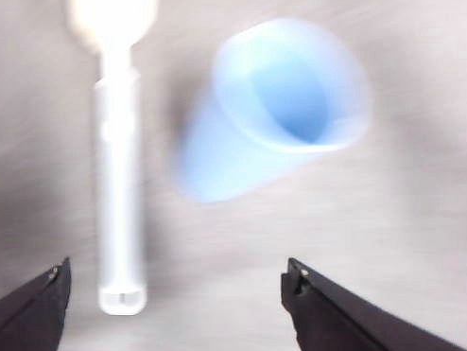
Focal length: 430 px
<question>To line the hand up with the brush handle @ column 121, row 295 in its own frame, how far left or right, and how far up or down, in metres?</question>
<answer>Left 0.036 m and down 0.088 m</answer>
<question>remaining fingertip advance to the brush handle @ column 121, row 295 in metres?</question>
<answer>0.117 m</answer>
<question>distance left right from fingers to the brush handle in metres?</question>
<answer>Left 0.036 m</answer>
